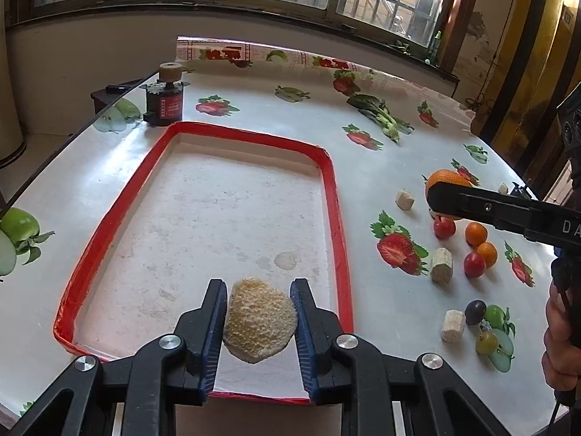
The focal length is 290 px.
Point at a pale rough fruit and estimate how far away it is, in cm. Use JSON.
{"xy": [262, 316], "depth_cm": 9.6}
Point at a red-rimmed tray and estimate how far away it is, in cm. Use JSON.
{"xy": [115, 303], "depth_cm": 19.5}
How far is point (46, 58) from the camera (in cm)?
122.2
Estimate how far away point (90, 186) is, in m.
0.281
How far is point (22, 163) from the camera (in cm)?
137.8
